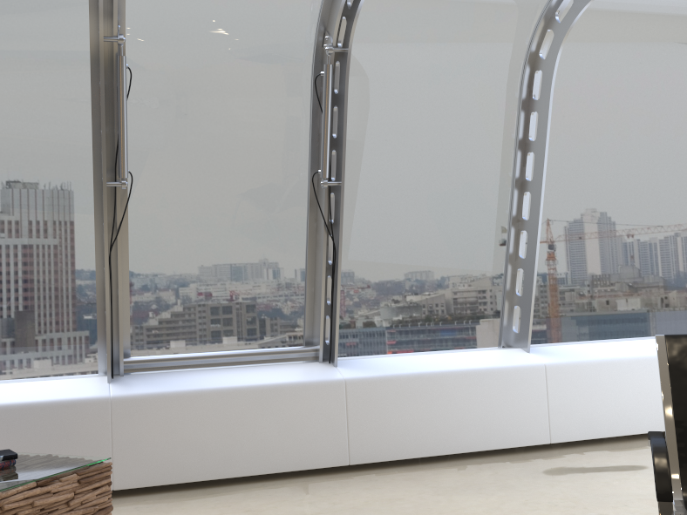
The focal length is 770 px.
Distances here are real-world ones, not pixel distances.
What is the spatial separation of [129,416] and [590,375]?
334 centimetres

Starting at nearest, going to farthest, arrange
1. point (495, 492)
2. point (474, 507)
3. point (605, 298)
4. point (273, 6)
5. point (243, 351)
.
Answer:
point (474, 507) → point (495, 492) → point (273, 6) → point (243, 351) → point (605, 298)

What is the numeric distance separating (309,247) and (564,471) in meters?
2.24

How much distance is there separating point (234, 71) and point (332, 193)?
41.6 inches

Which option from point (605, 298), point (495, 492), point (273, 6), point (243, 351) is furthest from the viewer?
point (605, 298)

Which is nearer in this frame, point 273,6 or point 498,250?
point 273,6

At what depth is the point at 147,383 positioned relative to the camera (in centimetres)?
499

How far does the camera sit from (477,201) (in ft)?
19.3

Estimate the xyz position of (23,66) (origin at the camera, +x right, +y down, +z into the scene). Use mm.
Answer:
(-1985, -1183, 4700)

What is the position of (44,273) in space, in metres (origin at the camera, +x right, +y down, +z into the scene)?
(-1.96, 0.10, 5.00)

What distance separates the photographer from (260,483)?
5032 millimetres

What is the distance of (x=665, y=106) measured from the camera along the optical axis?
20.4 feet

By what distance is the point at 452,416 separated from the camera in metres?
5.48

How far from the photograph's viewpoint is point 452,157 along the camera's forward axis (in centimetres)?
573

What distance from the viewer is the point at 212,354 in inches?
209

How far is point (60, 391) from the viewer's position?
189 inches

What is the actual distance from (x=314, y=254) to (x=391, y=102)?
1.21 metres

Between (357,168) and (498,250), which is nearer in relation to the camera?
(357,168)

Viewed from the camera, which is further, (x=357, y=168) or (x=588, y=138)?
(x=588, y=138)

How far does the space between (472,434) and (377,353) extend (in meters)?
0.91

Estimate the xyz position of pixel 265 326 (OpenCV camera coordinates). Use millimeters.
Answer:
(-563, 496, 5563)

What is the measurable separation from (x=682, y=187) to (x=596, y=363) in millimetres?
1716

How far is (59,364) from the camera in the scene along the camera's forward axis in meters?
5.16
